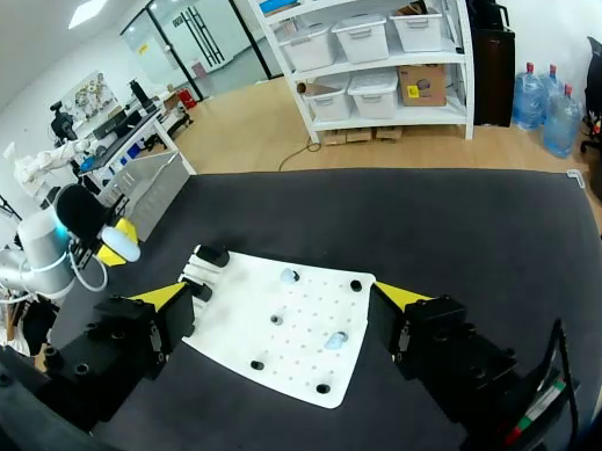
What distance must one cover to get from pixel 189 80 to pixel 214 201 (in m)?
4.46

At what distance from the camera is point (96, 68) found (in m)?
2.52

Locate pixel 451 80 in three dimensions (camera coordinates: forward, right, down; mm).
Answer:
(1416, 1221, -1100)

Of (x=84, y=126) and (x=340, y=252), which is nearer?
(x=340, y=252)

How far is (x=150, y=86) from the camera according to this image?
3.69 meters

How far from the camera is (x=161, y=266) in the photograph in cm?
41.7

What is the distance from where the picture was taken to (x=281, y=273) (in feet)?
1.04

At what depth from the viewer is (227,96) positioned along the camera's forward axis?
11.542ft

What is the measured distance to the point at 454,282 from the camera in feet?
0.77

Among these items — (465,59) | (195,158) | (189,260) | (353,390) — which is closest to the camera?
(353,390)

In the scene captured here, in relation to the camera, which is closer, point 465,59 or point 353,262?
point 353,262

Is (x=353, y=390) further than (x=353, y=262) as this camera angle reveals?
No

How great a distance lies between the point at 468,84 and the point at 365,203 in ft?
4.48

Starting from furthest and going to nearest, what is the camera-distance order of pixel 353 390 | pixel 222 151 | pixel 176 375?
pixel 222 151, pixel 176 375, pixel 353 390

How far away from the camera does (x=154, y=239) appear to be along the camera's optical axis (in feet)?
1.56

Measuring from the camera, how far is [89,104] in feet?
8.48

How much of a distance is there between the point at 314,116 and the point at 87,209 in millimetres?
1733

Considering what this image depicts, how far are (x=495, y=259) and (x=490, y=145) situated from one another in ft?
4.92

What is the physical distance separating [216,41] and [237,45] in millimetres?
388

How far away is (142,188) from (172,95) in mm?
3875

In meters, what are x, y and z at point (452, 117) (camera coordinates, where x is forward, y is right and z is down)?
(1.245, 0.992, -0.661)

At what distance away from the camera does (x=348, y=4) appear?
1143 mm

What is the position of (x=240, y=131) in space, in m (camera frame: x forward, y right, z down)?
(2.451, -0.647, -1.006)
